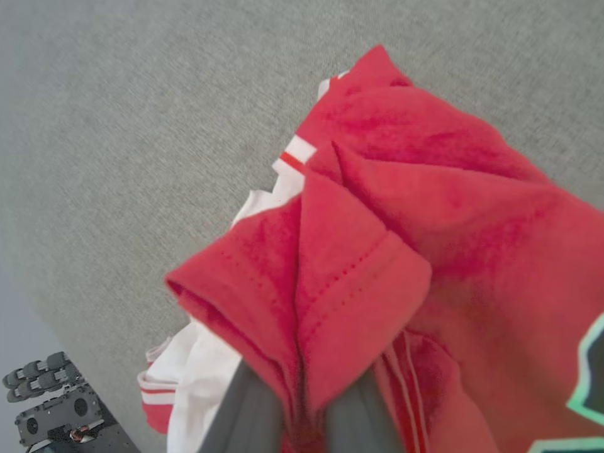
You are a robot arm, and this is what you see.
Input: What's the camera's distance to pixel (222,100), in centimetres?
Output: 15.3 cm
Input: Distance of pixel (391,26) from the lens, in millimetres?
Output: 136 mm
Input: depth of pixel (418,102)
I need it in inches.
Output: 4.2 in
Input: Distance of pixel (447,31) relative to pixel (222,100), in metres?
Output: 0.106 m
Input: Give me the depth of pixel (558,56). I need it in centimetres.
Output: 11.9 cm
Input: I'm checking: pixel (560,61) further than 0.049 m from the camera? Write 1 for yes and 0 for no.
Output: 1
